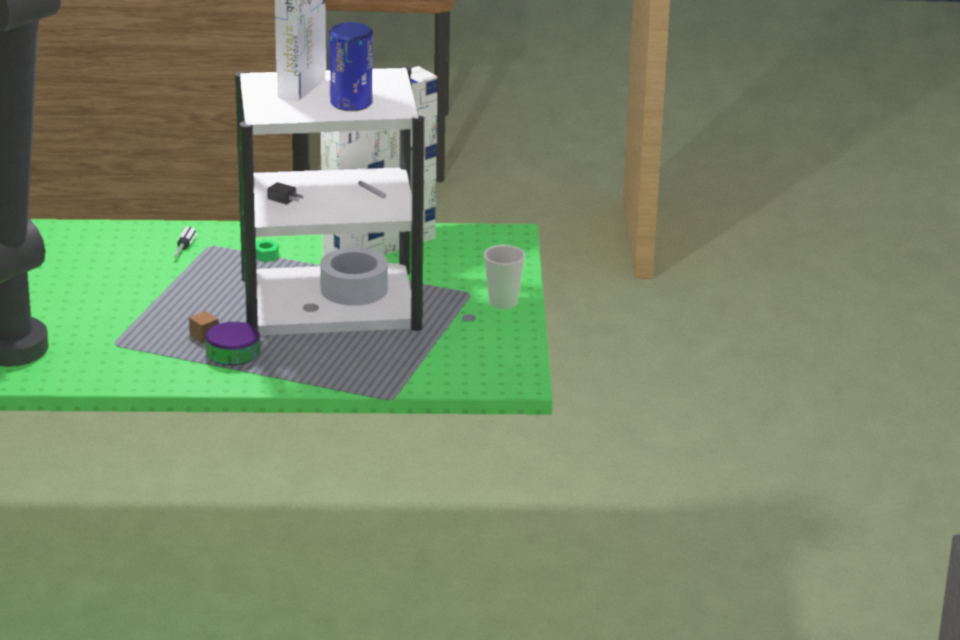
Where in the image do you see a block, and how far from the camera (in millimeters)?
(201, 325), 3780 millimeters

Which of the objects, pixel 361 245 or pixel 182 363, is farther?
pixel 361 245

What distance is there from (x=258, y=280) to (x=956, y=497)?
4.909ft

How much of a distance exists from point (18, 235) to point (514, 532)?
1255mm

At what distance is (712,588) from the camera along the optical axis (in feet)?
14.295

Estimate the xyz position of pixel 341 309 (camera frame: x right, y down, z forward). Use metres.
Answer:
(-0.220, -0.017, 3.864)

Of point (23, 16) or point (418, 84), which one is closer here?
point (23, 16)

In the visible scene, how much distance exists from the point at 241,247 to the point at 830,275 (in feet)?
6.130

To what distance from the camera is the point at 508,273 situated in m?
3.875

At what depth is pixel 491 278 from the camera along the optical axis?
389.0 centimetres

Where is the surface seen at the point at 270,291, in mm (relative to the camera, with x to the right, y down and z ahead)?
(-337, -46, 3911)

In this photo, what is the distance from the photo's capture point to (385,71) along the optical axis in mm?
3825

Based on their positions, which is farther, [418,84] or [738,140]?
[738,140]

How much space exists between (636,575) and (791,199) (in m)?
1.606

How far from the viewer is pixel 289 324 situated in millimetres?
3820

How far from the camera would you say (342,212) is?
3778 mm

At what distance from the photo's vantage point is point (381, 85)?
3777 mm

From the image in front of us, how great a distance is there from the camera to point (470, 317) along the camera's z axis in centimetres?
388.6
